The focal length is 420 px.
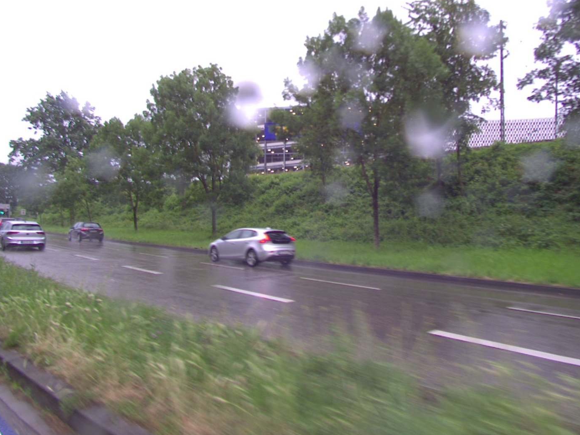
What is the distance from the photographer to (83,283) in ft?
34.7

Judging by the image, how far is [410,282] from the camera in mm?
13056

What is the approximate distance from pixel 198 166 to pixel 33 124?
173 ft

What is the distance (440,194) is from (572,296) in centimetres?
1642

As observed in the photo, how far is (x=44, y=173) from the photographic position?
6648cm

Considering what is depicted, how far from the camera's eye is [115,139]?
134 feet

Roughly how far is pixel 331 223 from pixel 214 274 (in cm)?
1476

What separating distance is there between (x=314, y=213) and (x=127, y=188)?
64.8ft

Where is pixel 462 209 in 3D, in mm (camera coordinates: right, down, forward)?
(9207, -383, 21726)

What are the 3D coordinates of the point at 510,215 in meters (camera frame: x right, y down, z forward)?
(10.86, -0.09, 19.81)

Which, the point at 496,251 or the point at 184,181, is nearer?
the point at 496,251

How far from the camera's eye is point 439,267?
12.7 meters

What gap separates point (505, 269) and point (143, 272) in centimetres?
1112

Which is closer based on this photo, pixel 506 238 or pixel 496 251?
pixel 496 251

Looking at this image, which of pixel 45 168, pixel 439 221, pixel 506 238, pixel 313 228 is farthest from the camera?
pixel 45 168

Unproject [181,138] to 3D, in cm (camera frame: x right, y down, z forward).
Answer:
(-678, -481, 2676)

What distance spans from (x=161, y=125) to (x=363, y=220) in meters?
15.7

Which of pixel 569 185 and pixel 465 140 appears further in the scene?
pixel 465 140

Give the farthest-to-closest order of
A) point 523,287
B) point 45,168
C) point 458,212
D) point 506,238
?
point 45,168 → point 458,212 → point 506,238 → point 523,287

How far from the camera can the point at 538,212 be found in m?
19.0

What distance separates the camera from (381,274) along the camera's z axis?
541 inches

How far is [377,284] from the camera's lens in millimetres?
14317

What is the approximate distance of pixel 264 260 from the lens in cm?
1471
